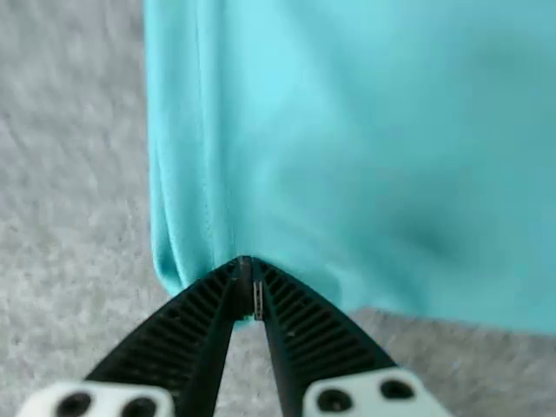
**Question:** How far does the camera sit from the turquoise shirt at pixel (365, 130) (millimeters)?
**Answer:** approx. 122 mm

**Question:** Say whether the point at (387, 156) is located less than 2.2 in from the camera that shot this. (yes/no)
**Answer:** no

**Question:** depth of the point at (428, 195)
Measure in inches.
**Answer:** approx. 5.0 in

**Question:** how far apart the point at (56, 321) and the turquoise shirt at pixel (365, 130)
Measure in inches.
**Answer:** approx. 5.3 in

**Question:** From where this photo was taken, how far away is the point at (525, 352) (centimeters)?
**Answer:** approx. 16.2 cm

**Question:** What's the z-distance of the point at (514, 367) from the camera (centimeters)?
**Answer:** approx. 16.5 cm

